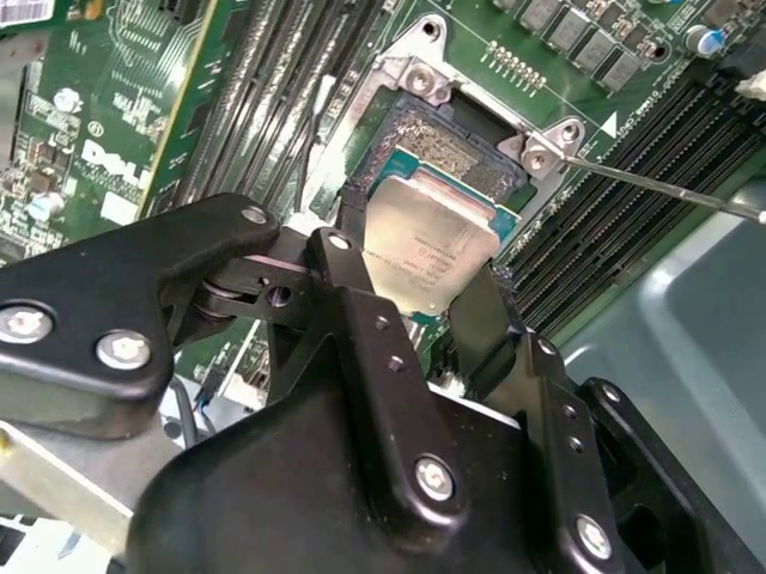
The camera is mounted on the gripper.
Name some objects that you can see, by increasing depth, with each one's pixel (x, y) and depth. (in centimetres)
thin metal rod: [682, 194], 11.1 cm
black memory slot: [693, 138], 15.2 cm
thin metal rod: [312, 127], 15.9 cm
green computer motherboard: [137, 110], 16.2 cm
green circuit board: [110, 122], 16.5 cm

